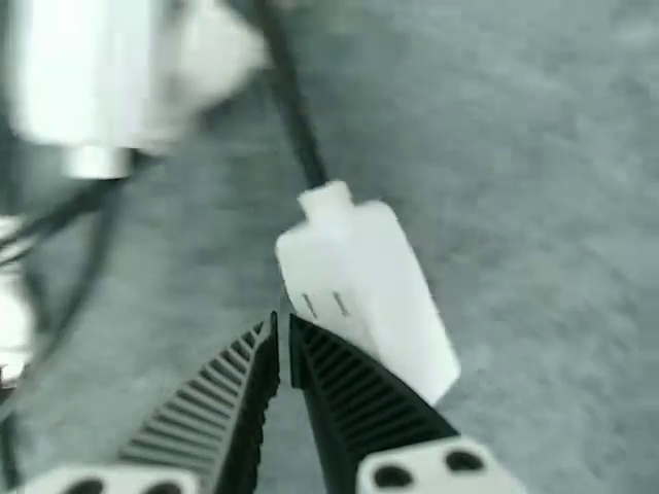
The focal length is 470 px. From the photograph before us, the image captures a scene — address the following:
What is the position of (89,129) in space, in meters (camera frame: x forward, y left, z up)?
(0.108, 0.053, 0.026)

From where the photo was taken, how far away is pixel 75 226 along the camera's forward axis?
0.385ft

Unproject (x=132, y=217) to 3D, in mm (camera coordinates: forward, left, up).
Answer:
(117, 46, 6)

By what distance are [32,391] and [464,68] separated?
0.469 ft

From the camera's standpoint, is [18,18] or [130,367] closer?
[18,18]

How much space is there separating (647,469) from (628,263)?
7.2cm

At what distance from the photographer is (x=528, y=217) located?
11.8 centimetres

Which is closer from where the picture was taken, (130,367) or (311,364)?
(311,364)

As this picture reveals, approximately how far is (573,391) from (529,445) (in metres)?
0.02

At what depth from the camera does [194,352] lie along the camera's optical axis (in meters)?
0.13

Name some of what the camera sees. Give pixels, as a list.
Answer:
- outlet socket [360,287]
- cables [293,117]

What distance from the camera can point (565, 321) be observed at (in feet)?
0.42

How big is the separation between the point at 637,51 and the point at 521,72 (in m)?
0.03

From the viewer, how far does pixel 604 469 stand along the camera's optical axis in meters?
0.14

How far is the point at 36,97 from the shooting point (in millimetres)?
106

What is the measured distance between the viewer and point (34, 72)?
0.341 ft

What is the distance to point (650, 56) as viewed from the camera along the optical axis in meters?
0.11

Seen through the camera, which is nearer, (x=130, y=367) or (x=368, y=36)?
(x=368, y=36)
